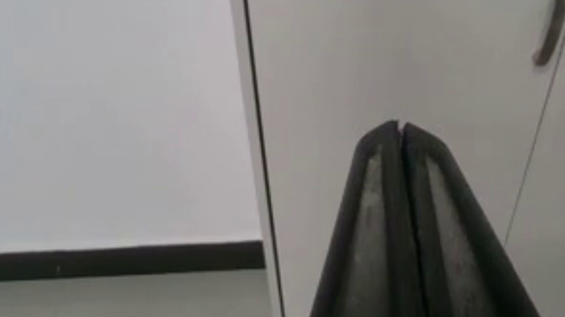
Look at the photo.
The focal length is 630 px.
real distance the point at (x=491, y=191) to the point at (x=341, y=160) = 15.0 cm
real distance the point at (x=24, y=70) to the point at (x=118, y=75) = 10.9 cm
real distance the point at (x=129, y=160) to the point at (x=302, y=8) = 53.0 cm
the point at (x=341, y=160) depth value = 52.6 cm
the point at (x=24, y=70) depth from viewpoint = 79.9 cm
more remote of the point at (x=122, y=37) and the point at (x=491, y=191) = The point at (x=122, y=37)
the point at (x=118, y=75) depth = 80.2 cm
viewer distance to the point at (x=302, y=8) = 42.6 cm
